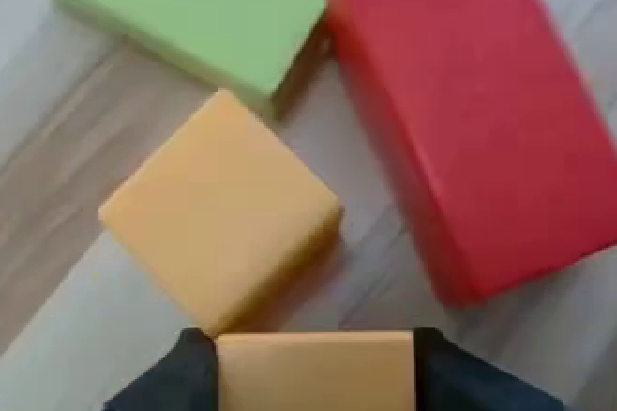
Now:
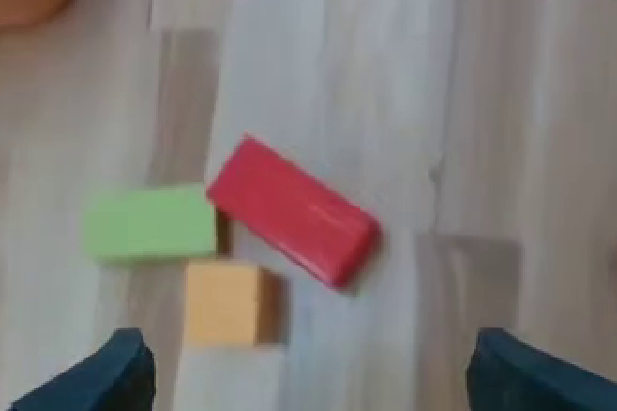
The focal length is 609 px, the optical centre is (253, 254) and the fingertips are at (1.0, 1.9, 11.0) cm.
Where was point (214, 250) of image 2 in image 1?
[268, 95]
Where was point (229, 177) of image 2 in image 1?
out of view
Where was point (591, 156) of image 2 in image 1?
out of view
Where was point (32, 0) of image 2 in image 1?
out of view
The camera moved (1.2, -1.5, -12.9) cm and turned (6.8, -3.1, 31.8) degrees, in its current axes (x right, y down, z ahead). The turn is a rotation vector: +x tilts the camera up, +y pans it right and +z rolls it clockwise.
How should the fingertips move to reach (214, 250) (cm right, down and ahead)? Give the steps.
Same point in image 1: (268, 95)
Lens distortion: small
Corrected for the turn = (268, 95) rotated by (-6.8, 3.1, -31.8) degrees = (234, 173)
Shift in y = 173 - 250 = -77 px
Pixels from centre = 173 - 254 = -81 px
Depth = (focal length * move down - pixels from centre * move ahead) / shift = (609 * (-1.5) - (-81) * (-12.9)) / (-77) = (-913.5 - 1044.9) / (-77) = -1958.4 / (-77) = 25.4 cm
Right of the camera = (x - centre x) * depth / focal length = (214 - 253) * 25.4 / 609 = -1.6 cm
Down from the camera = (y - centre y) * depth / focal length = (250 - 254) * 25.4 / 609 = -0.2 cm
Offset = (right, down, depth) - fingertips = (-1.6, -0.2, 25.4) - (1.0, 1.9, 11.0) = (-2.6, -2.1, 14.4) cm
Between the fingers? no
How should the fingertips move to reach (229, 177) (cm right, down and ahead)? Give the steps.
Same point in image 1: out of view, so can't triangulate
Estimated depth: about 23.6 cm
Right of the camera = (x - centre x) * depth / focal length = (229 - 253) * 23.6 / 609 = -0.9 cm
Down from the camera = (y - centre y) * depth / focal length = (177 - 254) * 23.6 / 609 = -3.0 cm
Offset = (right, down, depth) - fingertips = (-0.9, -3.0, 23.6) - (1.0, 1.9, 11.0) = (-1.9, -4.9, 12.6) cm
Between the fingers? no
